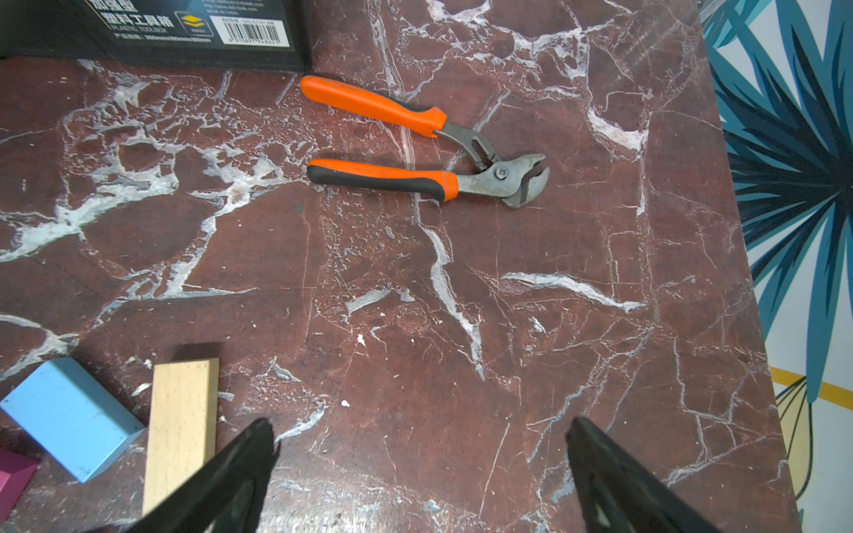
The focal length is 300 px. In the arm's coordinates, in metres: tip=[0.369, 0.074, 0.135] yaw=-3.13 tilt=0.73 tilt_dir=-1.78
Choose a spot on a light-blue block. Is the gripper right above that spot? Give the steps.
Light-blue block: pixel (69, 389)
Where the gripper would land: (388, 383)
Error right in the image ≈ -0.178 m
Error up in the image ≈ 0.001 m
Image right, in the arm's axes = (cos(yaw), sin(yaw)) = (cos(-3.13), sin(-3.13)) = (-1.000, -0.012)
Image up, in the arm's axes = (-sin(yaw), cos(yaw)) = (0.012, -1.000)
Move = error right × image right + error up × image up = -0.178 × (-1.000, -0.012) + 0.001 × (0.012, -1.000) = (0.178, 0.001) m
Goal = tip + move = (0.369, 0.074) + (0.178, 0.001) = (0.547, 0.075) m
Length of the move = √(0.178² + 0.001²) = 0.178 m
Lined up (within 0.02 m)? 0.178 ≥ 0.02, so no
